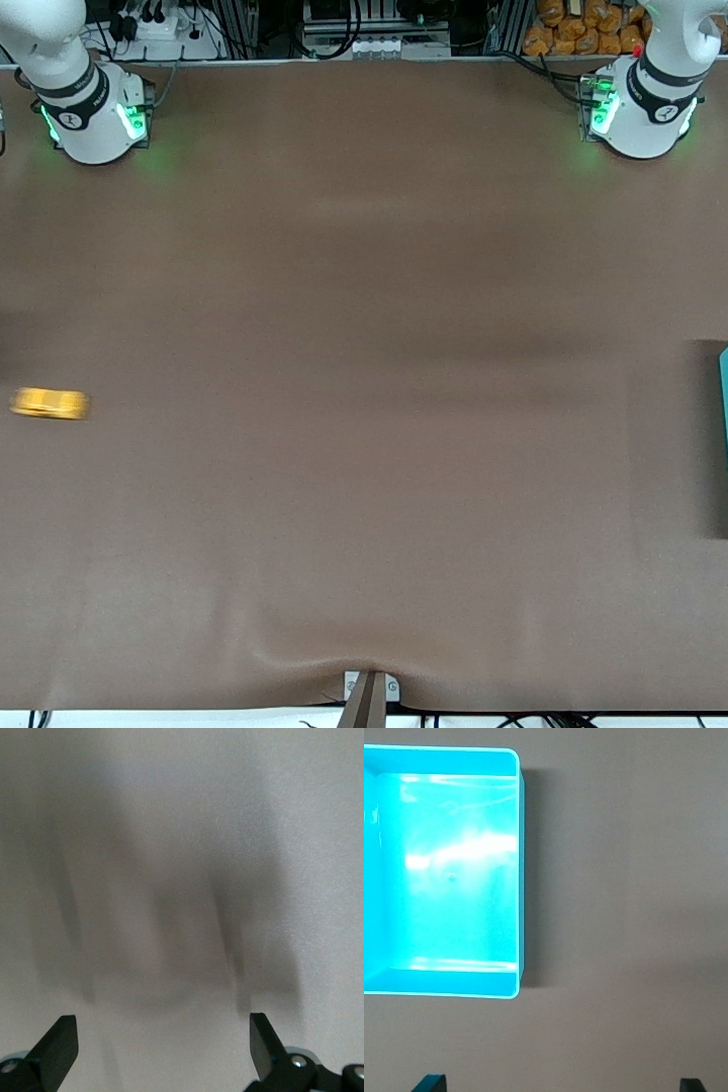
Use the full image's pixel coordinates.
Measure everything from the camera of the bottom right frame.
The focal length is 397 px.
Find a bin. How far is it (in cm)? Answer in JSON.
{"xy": [427, 871], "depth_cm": 60.7}
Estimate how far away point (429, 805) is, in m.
0.588
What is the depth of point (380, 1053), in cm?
66.6
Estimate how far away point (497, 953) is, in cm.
63.4
